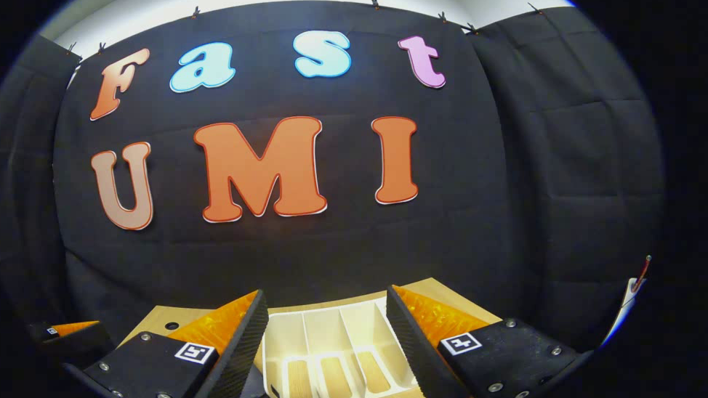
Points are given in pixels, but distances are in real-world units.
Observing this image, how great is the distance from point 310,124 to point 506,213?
3.297 feet

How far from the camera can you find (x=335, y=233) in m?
0.701

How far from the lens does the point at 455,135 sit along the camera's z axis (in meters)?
0.803

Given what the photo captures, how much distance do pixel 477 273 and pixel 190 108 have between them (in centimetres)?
136.0

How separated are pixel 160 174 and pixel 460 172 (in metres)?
1.021

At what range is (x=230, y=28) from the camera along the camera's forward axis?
464 mm

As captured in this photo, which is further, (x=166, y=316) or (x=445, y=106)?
(x=445, y=106)

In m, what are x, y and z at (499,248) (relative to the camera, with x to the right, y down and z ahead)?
(0.755, 0.284, 0.990)

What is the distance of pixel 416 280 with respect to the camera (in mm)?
857

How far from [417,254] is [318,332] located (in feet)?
1.682

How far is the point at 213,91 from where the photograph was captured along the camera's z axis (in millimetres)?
495

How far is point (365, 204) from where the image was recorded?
28.24 inches

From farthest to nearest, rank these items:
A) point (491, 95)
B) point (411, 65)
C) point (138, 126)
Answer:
1. point (491, 95)
2. point (411, 65)
3. point (138, 126)

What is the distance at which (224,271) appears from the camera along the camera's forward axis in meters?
0.604

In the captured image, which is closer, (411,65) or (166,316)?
(166,316)

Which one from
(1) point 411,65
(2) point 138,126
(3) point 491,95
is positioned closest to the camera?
(2) point 138,126

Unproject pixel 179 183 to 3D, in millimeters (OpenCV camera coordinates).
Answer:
(-478, -47, 505)

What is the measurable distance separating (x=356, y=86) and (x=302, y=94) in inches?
6.90

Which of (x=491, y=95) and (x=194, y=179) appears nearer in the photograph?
(x=194, y=179)

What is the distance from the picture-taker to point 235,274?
24.34 inches

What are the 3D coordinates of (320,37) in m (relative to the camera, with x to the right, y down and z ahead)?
(-0.080, -0.595, 0.575)

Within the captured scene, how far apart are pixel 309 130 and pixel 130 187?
56.8 centimetres

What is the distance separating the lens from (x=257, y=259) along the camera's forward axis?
634 mm
